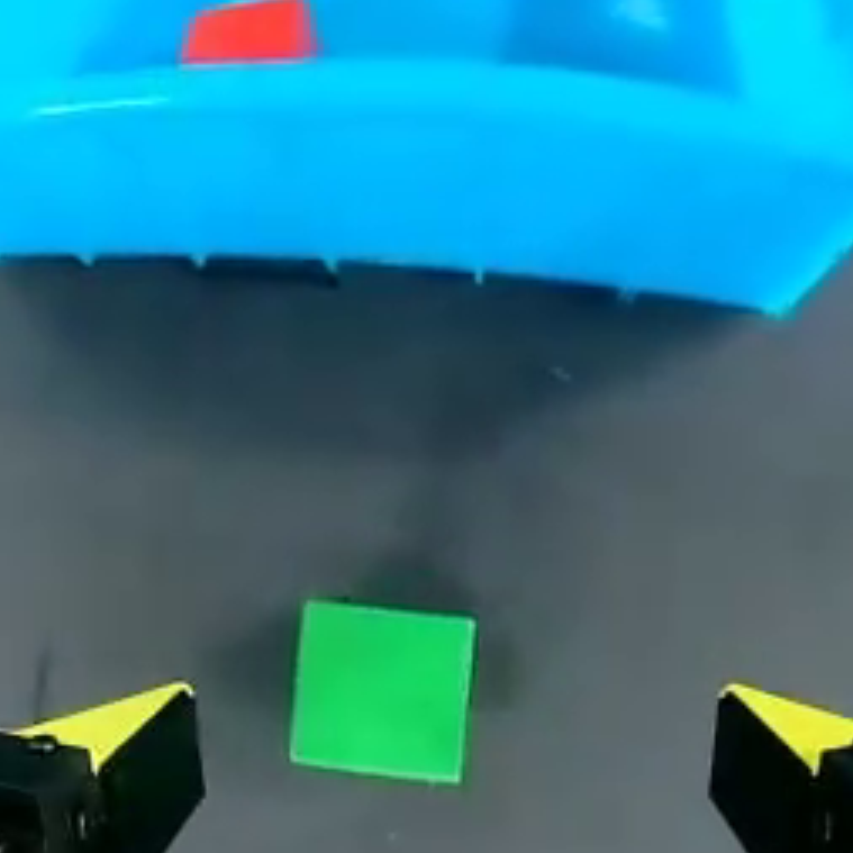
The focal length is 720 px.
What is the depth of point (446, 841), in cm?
13.6
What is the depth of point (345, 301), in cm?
16.3
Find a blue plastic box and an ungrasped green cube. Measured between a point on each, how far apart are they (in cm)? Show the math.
Blue plastic box: at (416, 170), depth ≈ 11.9 cm
Ungrasped green cube: at (382, 692), depth ≈ 11.6 cm
Difference in the image plane ≈ 9.1 cm
Depth difference = 11.9 − 11.6 = 0.3 cm
Straight-line distance = √(difference in the image plane² + depth difference²) = √(9.1² + 0.3²) = 9.1 cm
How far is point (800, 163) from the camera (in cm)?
9.6
